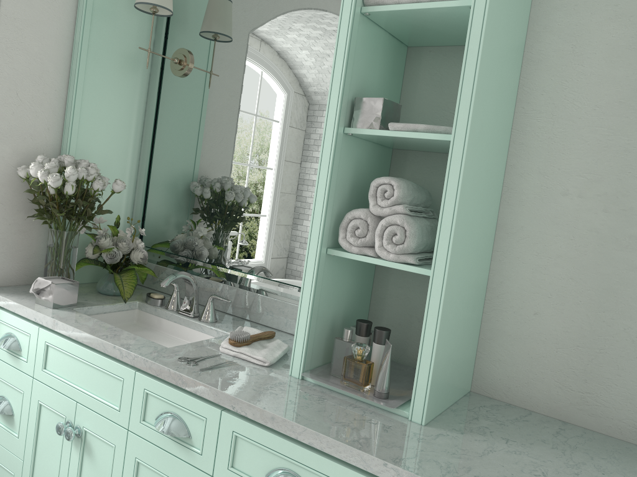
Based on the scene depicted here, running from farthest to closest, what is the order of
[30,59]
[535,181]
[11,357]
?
[30,59] > [11,357] > [535,181]

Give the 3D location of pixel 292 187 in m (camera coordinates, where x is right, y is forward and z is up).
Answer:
(-0.12, 2.45, 0.12)

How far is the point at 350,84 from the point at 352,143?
20 cm

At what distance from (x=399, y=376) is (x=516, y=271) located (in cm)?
56

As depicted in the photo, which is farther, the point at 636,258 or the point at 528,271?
the point at 528,271

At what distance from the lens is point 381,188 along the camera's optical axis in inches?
70.3

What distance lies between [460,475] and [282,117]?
165 cm

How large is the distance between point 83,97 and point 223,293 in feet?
3.83

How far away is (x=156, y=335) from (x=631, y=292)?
1.90m

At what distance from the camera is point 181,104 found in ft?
9.35

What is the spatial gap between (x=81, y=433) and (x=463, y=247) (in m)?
1.55

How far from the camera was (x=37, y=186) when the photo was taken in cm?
243

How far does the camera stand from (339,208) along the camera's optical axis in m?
1.92

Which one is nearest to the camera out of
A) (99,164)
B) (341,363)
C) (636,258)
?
(636,258)

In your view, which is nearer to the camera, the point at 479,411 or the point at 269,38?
the point at 479,411

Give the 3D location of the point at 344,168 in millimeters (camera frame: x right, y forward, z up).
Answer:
(92, 1909, 162)

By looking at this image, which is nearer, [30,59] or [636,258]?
[636,258]

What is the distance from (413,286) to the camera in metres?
2.13

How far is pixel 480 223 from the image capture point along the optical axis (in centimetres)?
180

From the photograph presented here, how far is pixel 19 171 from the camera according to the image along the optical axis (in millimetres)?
2437

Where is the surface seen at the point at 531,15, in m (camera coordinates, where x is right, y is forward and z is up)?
(0.74, 1.92, 0.70)

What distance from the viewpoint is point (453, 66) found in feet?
6.79

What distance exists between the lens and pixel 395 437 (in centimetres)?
152
